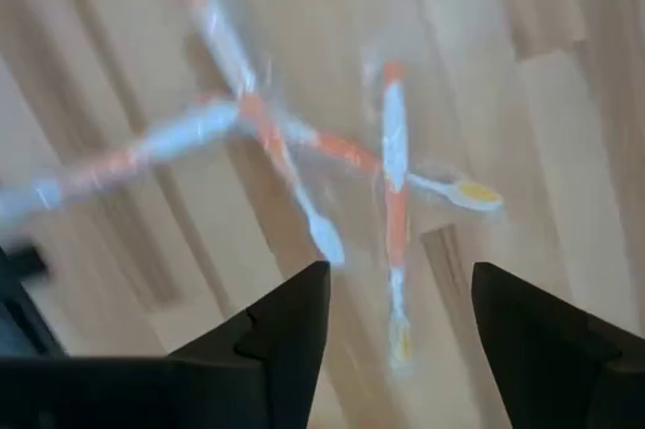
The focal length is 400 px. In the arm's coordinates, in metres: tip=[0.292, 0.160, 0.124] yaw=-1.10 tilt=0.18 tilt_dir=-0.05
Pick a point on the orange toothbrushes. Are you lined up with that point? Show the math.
Orange toothbrushes: pixel (391, 215)
Spot straight below the gripper: (363, 194)
Offset right in the picture ≈ 0.018 m
Offset up in the picture ≈ -0.013 m
Picture right, in the arm's axes = (cos(yaw), sin(yaw)) = (cos(-1.10), sin(-1.10)) = (0.454, -0.891)
Picture up, in the arm's axes = (-sin(yaw), cos(yaw)) = (0.891, 0.454)
Move = offset right × picture right + offset up × picture up = 0.018 × (0.454, -0.891) + (-0.013) × (0.891, 0.454) = (-0.003, -0.022) m
Target = tip + move = (0.292, 0.160) + (-0.003, -0.022) = (0.289, 0.138) m
Distance to move = √((-0.003)² + (-0.022)²) = 0.022 m
Lined up (within 0.02 m)? 0.022 ≥ 0.02, so no
